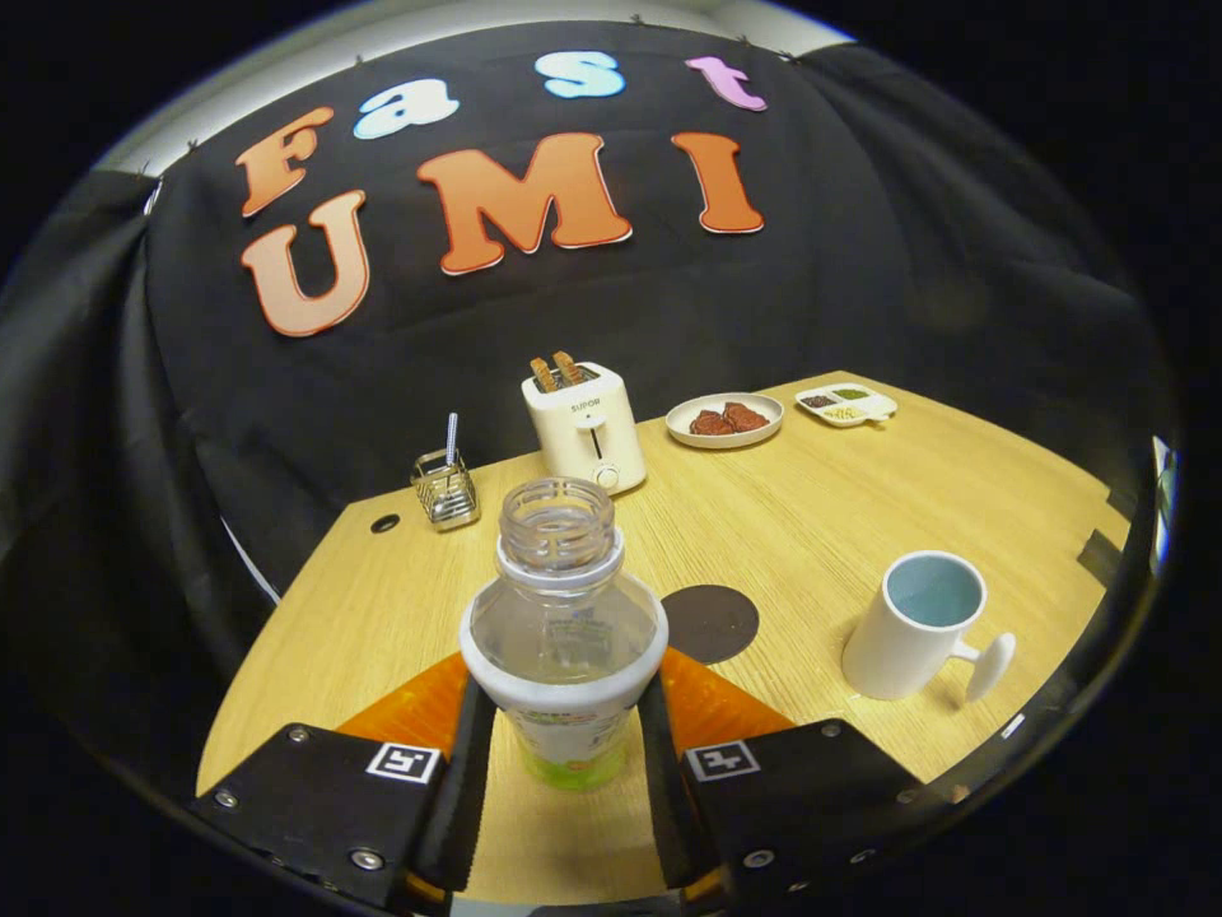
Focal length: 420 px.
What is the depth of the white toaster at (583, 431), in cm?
52.5
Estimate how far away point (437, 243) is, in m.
0.61
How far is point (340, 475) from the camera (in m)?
0.78
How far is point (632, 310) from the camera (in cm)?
72.2
